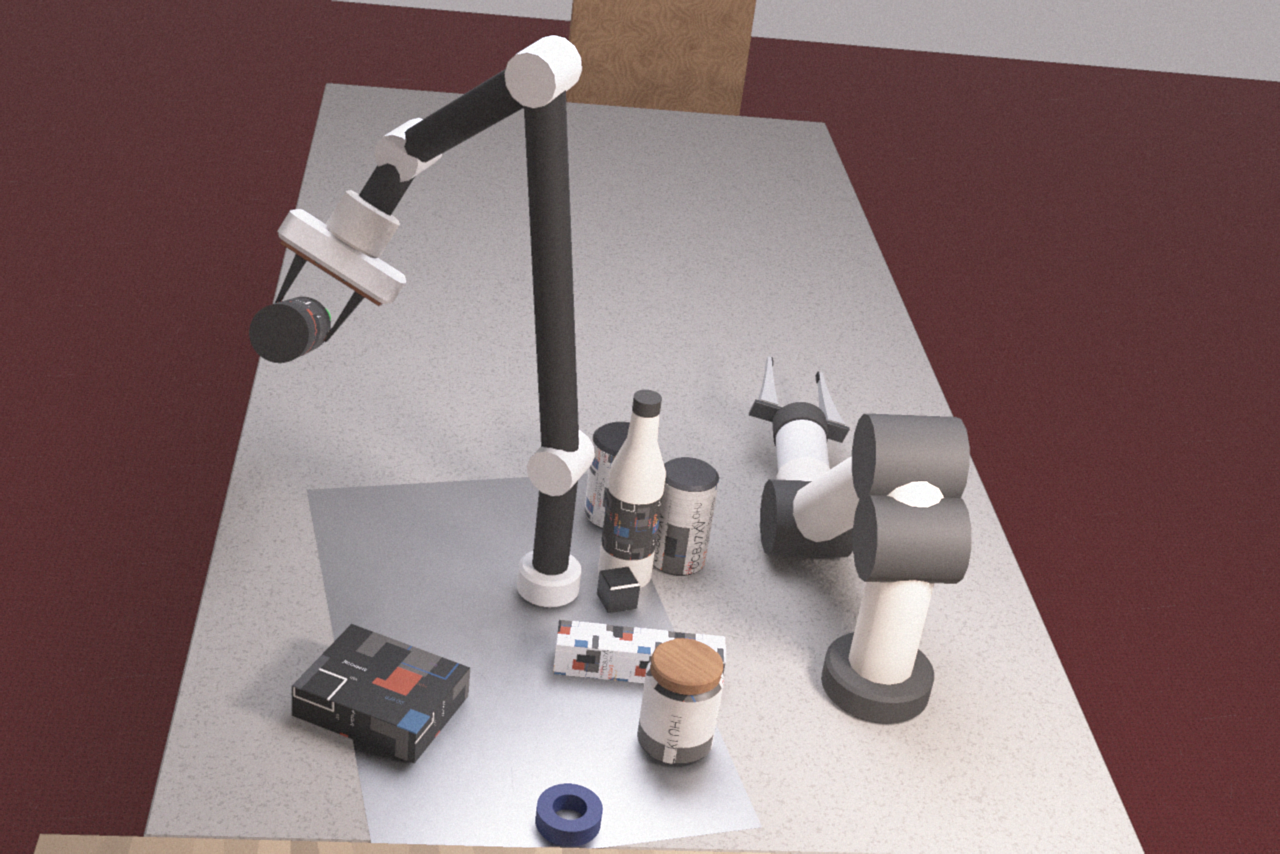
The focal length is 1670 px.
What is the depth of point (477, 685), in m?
1.681
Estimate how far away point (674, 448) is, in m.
2.103
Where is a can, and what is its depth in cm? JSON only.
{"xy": [685, 516], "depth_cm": 182.9}
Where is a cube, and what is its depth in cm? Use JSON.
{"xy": [618, 589], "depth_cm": 179.0}
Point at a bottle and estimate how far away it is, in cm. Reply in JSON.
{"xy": [289, 329], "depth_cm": 167.8}
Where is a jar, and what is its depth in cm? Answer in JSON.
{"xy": [680, 701], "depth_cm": 156.7}
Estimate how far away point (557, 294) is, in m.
1.627
